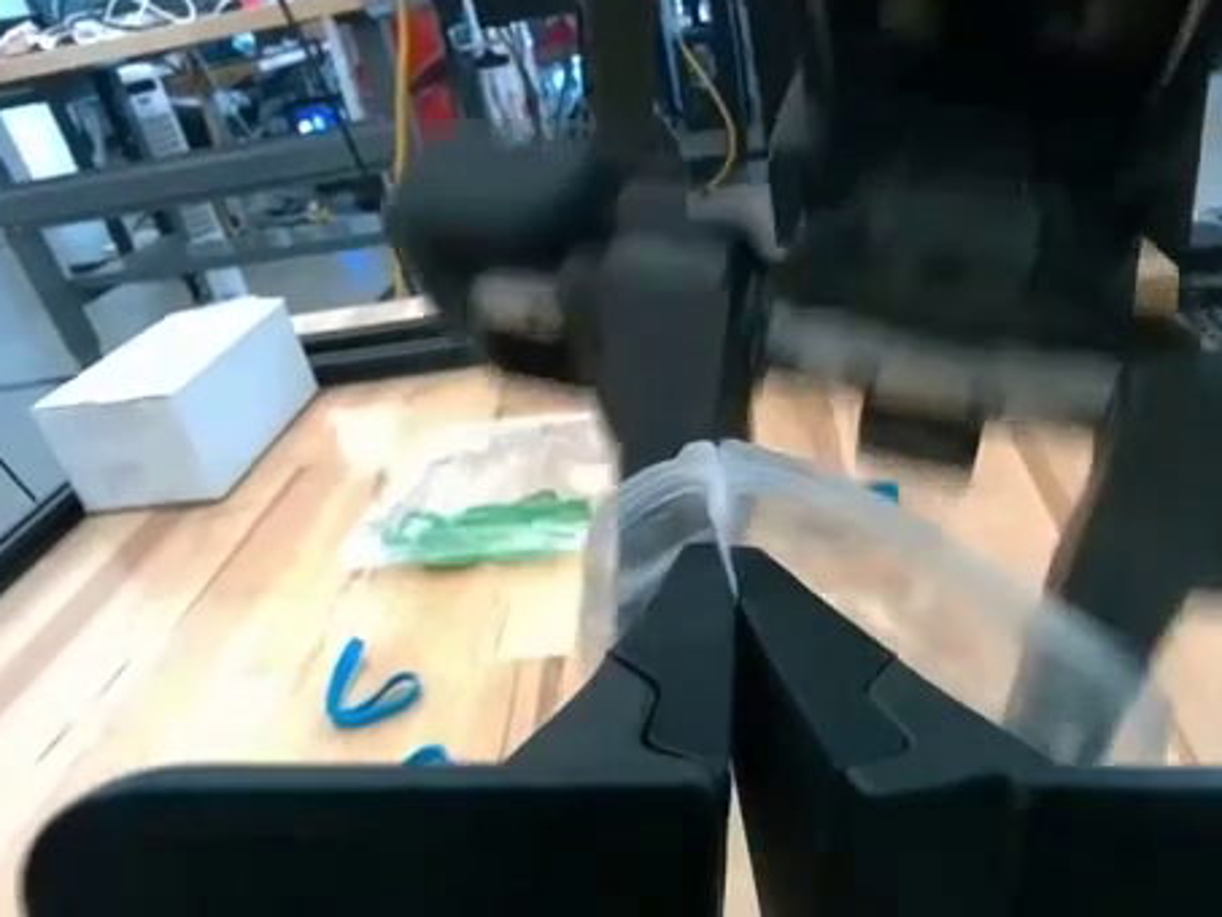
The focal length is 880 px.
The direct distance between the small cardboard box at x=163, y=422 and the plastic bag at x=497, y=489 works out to 216 millimetres.
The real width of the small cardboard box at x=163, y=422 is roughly 178 millimetres.
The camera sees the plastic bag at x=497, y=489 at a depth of 518 millimetres.
